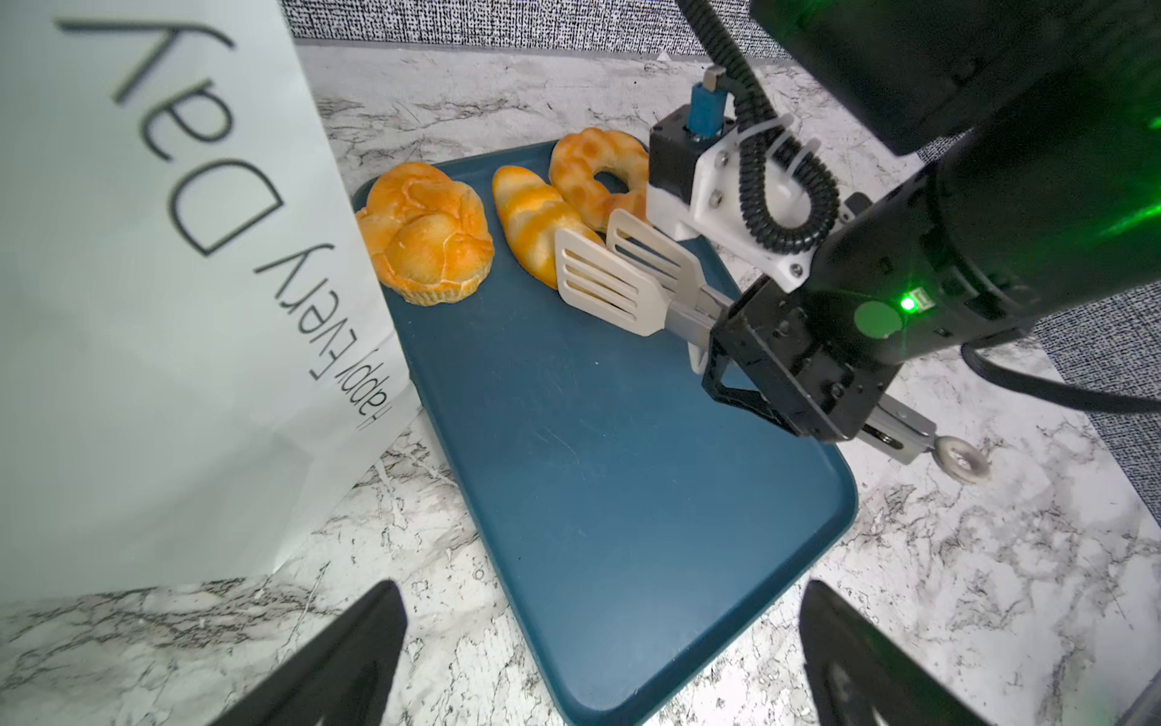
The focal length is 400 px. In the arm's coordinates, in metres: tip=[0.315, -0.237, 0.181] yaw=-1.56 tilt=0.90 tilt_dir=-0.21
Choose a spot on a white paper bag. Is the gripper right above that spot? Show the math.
White paper bag: pixel (207, 386)
Going straight down, the gripper lands at: (516, 577)
Gap right in the image ~ -0.098 m
Gap up in the image ~ 0.048 m
Image right, in the arm's axes = (cos(yaw), sin(yaw)) = (cos(-1.56), sin(-1.56)) = (0.011, -1.000)
Image up, in the arm's axes = (-sin(yaw), cos(yaw)) = (1.000, 0.011)
Move = gap right * image right + gap up * image up = -0.098 * (0.011, -1.000) + 0.048 * (1.000, 0.011) = (0.047, 0.099) m
New position = tip + move = (0.315, -0.237) + (0.047, 0.099) = (0.362, -0.138) m
Length of the move = sqrt(0.047**2 + 0.099**2) = 0.110 m
Lined up (within 0.02 m)? 0.110 >= 0.02, so no
